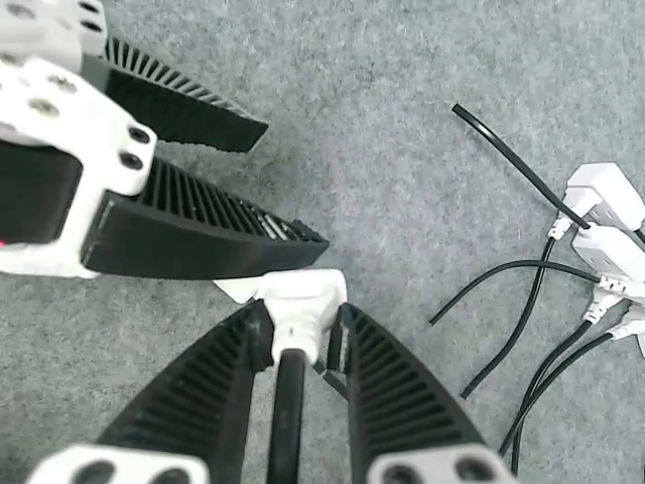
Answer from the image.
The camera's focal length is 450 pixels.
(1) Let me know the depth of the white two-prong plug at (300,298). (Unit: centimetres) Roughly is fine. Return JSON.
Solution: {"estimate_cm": 12}
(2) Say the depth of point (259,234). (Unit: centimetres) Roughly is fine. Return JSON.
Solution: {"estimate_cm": 12}
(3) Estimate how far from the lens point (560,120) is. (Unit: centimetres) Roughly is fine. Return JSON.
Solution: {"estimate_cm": 33}
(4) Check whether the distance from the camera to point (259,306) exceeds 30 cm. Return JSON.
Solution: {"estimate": false}
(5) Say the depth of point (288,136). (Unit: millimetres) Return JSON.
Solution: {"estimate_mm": 263}
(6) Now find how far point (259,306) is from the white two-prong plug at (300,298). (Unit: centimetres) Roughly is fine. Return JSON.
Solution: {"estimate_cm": 1}
